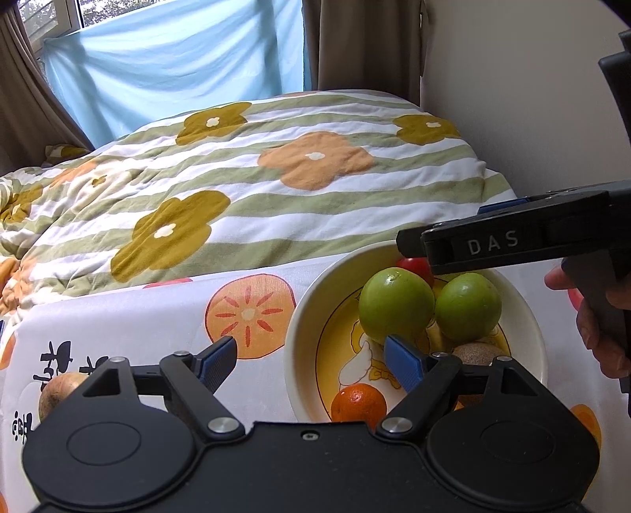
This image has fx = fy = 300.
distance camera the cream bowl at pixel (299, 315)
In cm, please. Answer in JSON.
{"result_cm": 20.4}
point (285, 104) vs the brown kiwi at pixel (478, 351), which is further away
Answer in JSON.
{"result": "point (285, 104)"}
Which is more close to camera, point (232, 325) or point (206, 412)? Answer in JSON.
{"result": "point (206, 412)"}
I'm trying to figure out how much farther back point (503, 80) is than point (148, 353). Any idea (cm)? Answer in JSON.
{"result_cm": 39.0}
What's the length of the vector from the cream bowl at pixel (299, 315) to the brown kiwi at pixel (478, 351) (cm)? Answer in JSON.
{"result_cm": 12.9}
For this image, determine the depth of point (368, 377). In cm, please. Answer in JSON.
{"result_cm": 20.2}
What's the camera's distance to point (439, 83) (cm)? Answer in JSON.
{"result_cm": 94.6}
